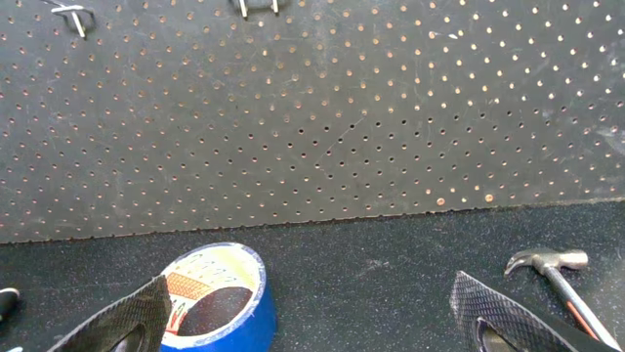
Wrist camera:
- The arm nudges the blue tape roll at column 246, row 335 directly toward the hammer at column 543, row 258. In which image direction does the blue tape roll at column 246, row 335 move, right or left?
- Right
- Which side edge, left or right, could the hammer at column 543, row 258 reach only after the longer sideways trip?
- Left
